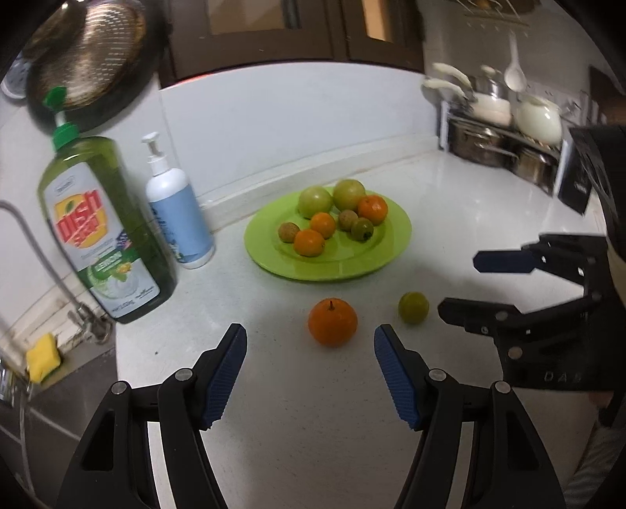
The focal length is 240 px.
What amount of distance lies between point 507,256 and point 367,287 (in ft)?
0.475

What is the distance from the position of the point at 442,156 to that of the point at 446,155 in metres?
0.030

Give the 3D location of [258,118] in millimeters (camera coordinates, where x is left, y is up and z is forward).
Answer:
(84, 239, 332)

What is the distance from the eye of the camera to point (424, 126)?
0.568m

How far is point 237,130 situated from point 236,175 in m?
0.076

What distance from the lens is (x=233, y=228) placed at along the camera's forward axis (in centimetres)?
37.4

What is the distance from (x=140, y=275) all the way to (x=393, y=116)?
0.611 metres

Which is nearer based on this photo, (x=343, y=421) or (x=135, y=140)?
(x=343, y=421)

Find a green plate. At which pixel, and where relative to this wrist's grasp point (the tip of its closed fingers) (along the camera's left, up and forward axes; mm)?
[387,251], offset (-89, 51, 133)

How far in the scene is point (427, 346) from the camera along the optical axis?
0.185 meters

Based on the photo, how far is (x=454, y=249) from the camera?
274 millimetres

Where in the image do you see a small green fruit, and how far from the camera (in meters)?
(413, 307), 0.194 meters

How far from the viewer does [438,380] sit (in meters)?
0.069

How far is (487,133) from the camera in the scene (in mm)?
455

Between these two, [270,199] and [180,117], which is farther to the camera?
[270,199]

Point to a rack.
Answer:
(505, 145)

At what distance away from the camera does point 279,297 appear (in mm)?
251

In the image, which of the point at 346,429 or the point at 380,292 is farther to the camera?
the point at 380,292

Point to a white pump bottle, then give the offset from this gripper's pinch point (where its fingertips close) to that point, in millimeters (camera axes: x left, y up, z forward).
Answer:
(178, 212), offset (156, 99, 120)

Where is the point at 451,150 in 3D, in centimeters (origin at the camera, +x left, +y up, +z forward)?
(-45.6, 37.3, 61.4)

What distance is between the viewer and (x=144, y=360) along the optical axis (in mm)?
199

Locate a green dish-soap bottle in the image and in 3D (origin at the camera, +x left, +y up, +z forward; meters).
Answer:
(106,235), at (0.207, 0.031, 0.178)
